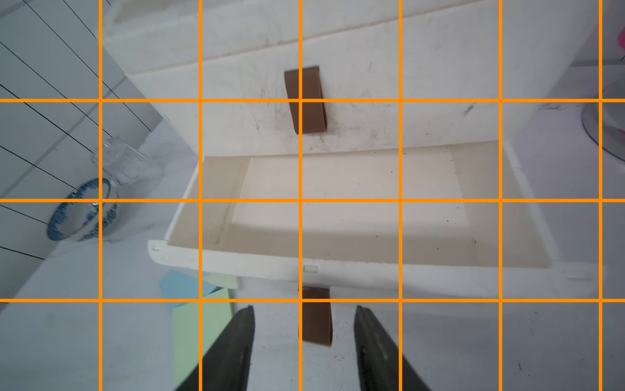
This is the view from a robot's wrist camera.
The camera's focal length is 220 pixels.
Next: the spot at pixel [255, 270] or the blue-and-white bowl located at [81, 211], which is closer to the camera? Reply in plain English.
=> The spot at pixel [255, 270] is the nearer one.
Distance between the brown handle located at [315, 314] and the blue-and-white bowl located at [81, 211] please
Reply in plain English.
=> About 20.6 in apart.
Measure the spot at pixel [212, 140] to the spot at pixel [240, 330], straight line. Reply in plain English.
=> 6.2 in or so.
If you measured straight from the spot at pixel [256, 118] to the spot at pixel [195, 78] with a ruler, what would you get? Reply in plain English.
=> roughly 1.8 in
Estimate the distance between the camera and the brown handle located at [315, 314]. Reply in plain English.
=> That's 5.5 in.
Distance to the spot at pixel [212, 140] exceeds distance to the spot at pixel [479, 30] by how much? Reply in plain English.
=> Estimated 3.7 in.
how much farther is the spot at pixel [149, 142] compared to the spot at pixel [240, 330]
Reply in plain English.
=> Just about 19.2 in.
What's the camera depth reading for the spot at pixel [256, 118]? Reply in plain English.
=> Approximately 6.4 in.
